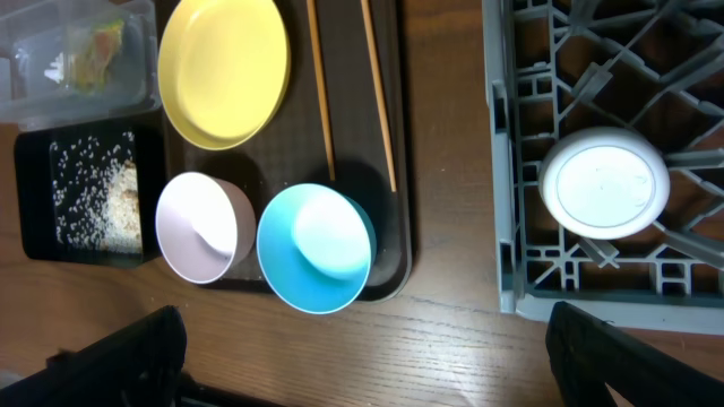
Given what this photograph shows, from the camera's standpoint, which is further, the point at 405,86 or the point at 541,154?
the point at 405,86

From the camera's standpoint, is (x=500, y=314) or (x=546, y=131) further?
(x=500, y=314)

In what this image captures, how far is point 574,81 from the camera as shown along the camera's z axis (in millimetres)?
277

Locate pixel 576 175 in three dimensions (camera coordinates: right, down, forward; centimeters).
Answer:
(11.8, -1.4, 19.8)

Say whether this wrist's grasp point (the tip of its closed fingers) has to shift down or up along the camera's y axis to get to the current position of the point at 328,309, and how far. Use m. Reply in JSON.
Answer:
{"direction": "down", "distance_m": 0.063}

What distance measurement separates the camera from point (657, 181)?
18.2 cm

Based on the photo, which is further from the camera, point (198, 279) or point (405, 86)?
point (198, 279)

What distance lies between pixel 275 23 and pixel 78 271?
0.488m

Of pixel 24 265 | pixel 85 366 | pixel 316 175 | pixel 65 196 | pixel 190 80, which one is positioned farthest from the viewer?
pixel 24 265

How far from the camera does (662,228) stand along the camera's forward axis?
255 mm

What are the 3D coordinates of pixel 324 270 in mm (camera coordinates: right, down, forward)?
(-36, 72, 381)

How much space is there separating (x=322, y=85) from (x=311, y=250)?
168mm

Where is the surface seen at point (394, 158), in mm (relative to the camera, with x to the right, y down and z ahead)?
(33, -40, 342)

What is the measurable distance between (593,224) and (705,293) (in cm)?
13.4

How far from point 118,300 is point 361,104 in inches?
17.95

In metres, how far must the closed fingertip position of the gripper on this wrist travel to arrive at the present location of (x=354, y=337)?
0.300

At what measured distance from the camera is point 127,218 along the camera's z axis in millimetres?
500

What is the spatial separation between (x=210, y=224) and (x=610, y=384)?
0.429 metres

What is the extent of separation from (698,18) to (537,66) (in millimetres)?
100

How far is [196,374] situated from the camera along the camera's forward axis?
474 millimetres

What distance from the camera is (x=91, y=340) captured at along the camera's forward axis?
558 millimetres

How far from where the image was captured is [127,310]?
20.43 inches

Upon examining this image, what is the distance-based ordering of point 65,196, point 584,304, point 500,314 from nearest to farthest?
point 584,304
point 500,314
point 65,196

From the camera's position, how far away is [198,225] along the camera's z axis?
44.2 cm

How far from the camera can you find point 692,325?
0.240m

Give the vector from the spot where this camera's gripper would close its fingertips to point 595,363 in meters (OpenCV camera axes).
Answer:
(0.050, -0.001, -0.018)

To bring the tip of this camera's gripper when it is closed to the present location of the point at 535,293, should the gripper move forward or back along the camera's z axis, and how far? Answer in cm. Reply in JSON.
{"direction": "forward", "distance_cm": 19.1}
